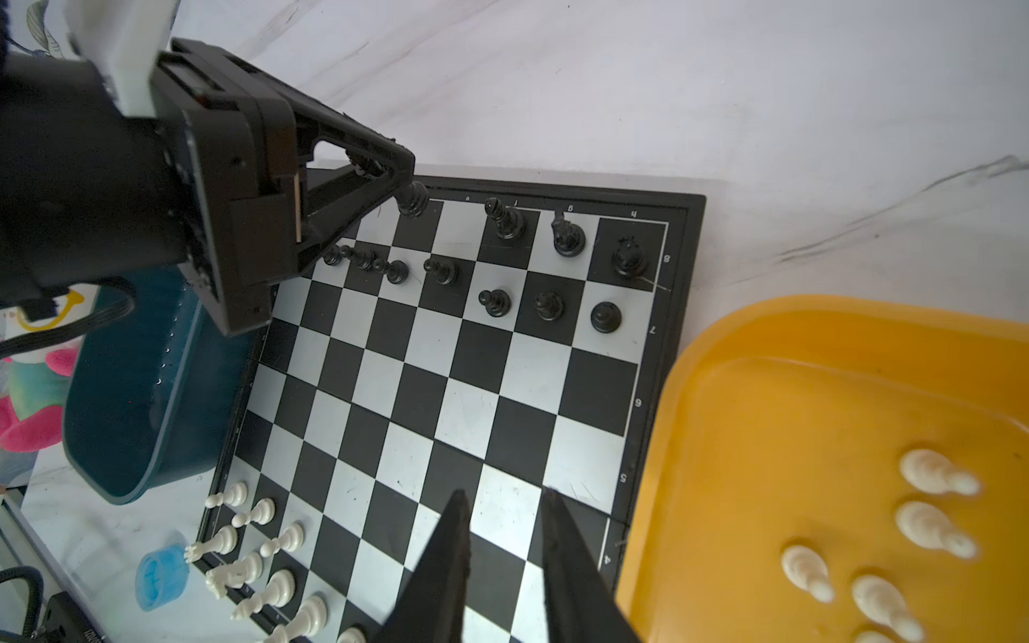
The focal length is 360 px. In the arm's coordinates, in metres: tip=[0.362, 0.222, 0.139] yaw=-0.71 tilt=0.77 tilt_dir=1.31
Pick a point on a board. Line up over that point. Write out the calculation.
Board: at (412, 398)
Going straight down, the gripper lands at: (575, 447)
Error right in the picture ≈ -0.104 m
Error up in the picture ≈ 0.023 m
Picture right, in the arm's axes = (cos(yaw), sin(yaw)) = (cos(-0.71), sin(-0.71)) = (0.758, -0.652)
Picture up, in the arm's axes = (-sin(yaw), cos(yaw)) = (0.652, 0.758)
Move = error right × picture right + error up × picture up = -0.104 × (0.758, -0.652) + 0.023 × (0.652, 0.758) = (-0.064, 0.085) m
New position = tip + move = (0.362, 0.222) + (-0.064, 0.085) = (0.298, 0.307) m
Distance to move = √((-0.064)² + 0.085²) = 0.106 m
Lined up already (within 0.02 m)? 0.106 ≥ 0.02, so no
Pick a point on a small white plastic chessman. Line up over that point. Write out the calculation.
Small white plastic chessman: at (877, 597)
Going straight down, the gripper lands at: (575, 447)
Error right in the picture ≈ 0.116 m
Error up in the picture ≈ -0.049 m
Picture right, in the arm's axes = (cos(yaw), sin(yaw)) = (cos(-0.71), sin(-0.71)) = (0.758, -0.652)
Picture up, in the arm's axes = (-sin(yaw), cos(yaw)) = (0.652, 0.758)
Move = error right × picture right + error up × picture up = 0.116 × (0.758, -0.652) + (-0.049) × (0.652, 0.758) = (0.056, -0.113) m
New position = tip + move = (0.362, 0.222) + (0.056, -0.113) = (0.418, 0.109) m
Distance to move = √(0.056² + (-0.113)²) = 0.126 m
Lined up already (within 0.02 m)? 0.126 ≥ 0.02, so no
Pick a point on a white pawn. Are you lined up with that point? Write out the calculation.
White pawn: at (805, 568)
Going straight down, the gripper lands at: (575, 447)
Error right in the picture ≈ 0.094 m
Error up in the picture ≈ -0.042 m
Picture right, in the arm's axes = (cos(yaw), sin(yaw)) = (cos(-0.71), sin(-0.71)) = (0.758, -0.652)
Picture up, in the arm's axes = (-sin(yaw), cos(yaw)) = (0.652, 0.758)
Move = error right × picture right + error up × picture up = 0.094 × (0.758, -0.652) + (-0.042) × (0.652, 0.758) = (0.044, -0.093) m
New position = tip + move = (0.362, 0.222) + (0.044, -0.093) = (0.406, 0.129) m
Distance to move = √(0.044² + (-0.093)²) = 0.103 m
Lined up (within 0.02 m)? 0.103 ≥ 0.02, so no
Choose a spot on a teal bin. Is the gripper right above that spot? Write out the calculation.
Teal bin: at (158, 367)
Going straight down, the gripper lands at: (575, 447)
Error right in the picture ≈ -0.432 m
Error up in the picture ≈ 0.048 m
Picture right, in the arm's axes = (cos(yaw), sin(yaw)) = (cos(-0.71), sin(-0.71)) = (0.758, -0.652)
Picture up, in the arm's axes = (-sin(yaw), cos(yaw)) = (0.652, 0.758)
Move = error right × picture right + error up × picture up = -0.432 × (0.758, -0.652) + 0.048 × (0.652, 0.758) = (-0.296, 0.318) m
New position = tip + move = (0.362, 0.222) + (-0.296, 0.318) = (0.066, 0.540) m
Distance to move = √((-0.296)² + 0.318²) = 0.434 m
Lined up (within 0.02 m)? 0.434 ≥ 0.02, so no
